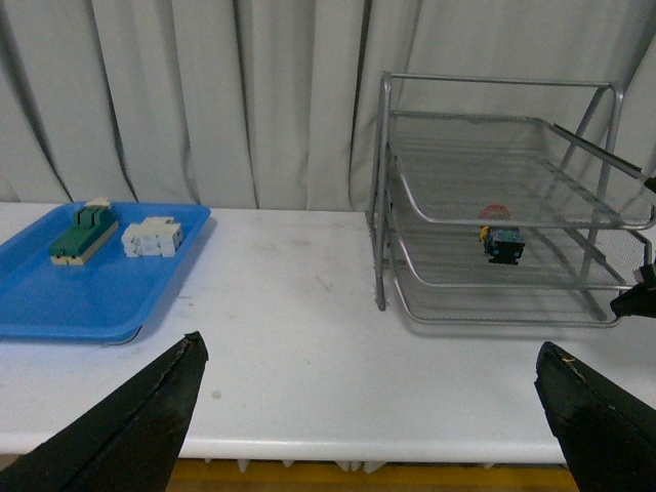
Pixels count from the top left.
**Question:** For a two-finger grasp, how wide is the white block at [152, 239]?
A. 15.2 cm B. 8.3 cm
**Answer:** B.

**Question:** Where along the depth axis is the flat blue tray, counting from the camera?
A. 26.9 cm B. 53.9 cm C. 107.8 cm
**Answer:** B.

**Question:** Which of the white block at [152, 239] or the rack is the shorter distance from the camera?
A. the white block B. the rack
**Answer:** A.

